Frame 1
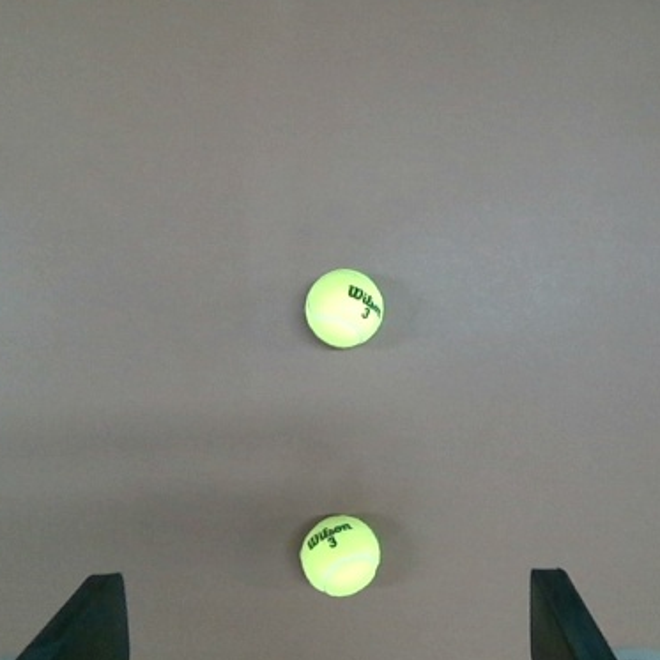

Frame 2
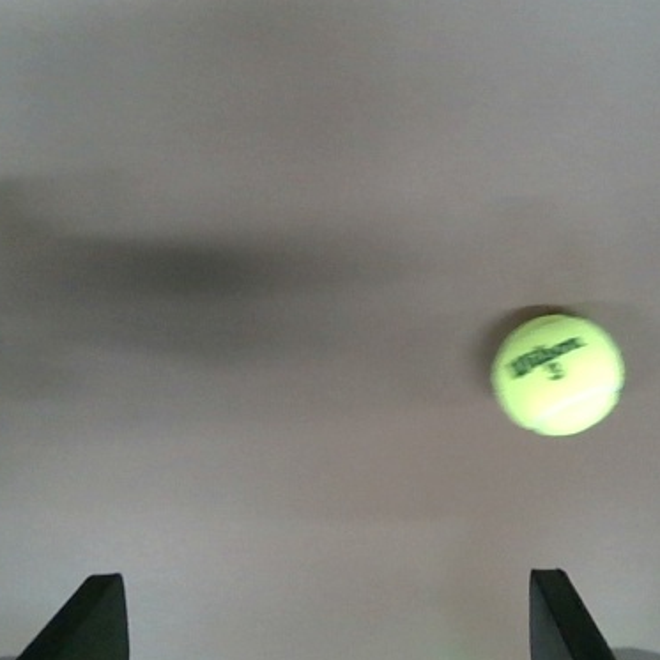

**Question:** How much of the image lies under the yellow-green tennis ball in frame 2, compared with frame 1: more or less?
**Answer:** More

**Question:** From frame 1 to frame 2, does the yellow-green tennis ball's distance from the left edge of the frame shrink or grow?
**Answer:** Grow

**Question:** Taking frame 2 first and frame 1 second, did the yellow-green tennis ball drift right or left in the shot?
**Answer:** Left

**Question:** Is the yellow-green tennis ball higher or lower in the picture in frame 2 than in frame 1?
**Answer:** Higher

